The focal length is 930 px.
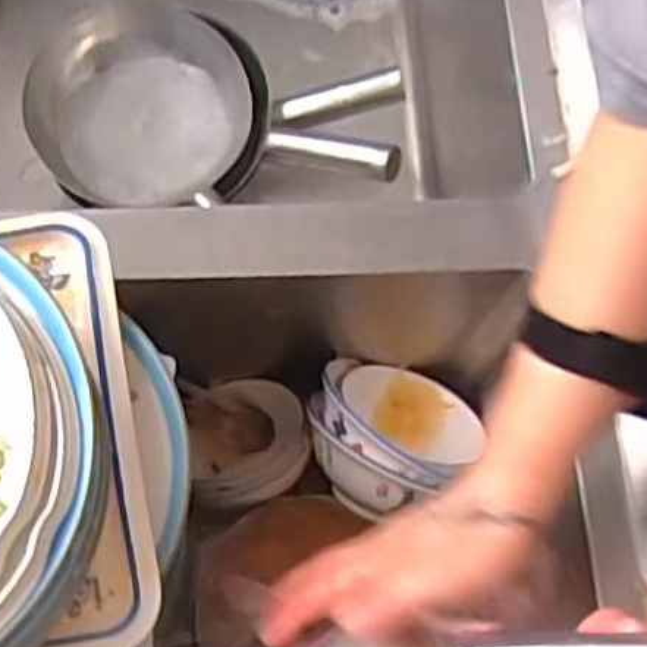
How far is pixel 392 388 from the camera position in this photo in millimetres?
776

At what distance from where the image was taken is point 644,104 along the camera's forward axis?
381 mm

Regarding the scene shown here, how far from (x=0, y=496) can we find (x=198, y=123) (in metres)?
0.524

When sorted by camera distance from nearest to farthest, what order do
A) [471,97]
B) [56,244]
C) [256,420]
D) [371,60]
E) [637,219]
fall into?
[637,219] < [56,244] < [256,420] < [471,97] < [371,60]

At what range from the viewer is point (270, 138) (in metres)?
0.807

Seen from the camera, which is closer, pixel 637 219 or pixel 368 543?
pixel 637 219

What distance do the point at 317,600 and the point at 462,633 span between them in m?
0.075

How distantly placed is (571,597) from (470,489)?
0.374 ft

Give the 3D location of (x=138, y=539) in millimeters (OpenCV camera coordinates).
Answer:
(-98, 114, 479)

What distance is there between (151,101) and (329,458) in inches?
15.03

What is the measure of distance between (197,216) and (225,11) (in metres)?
0.414

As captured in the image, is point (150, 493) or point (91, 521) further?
point (150, 493)

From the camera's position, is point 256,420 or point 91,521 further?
point 256,420

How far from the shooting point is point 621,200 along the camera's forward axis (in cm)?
41.9

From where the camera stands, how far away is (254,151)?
0.833 m

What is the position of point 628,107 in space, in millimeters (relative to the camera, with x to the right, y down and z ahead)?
(118, -84, 397)

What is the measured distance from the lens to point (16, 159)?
849mm

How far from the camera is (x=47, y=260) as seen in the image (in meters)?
0.526

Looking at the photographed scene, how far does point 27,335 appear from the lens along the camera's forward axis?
1.421 ft

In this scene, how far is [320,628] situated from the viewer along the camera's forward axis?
1.612 feet

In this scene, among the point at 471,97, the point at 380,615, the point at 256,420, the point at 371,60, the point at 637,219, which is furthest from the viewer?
the point at 371,60

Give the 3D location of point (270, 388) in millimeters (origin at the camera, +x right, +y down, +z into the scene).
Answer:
(-45, 54, 776)

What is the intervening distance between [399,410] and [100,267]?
1.070 feet
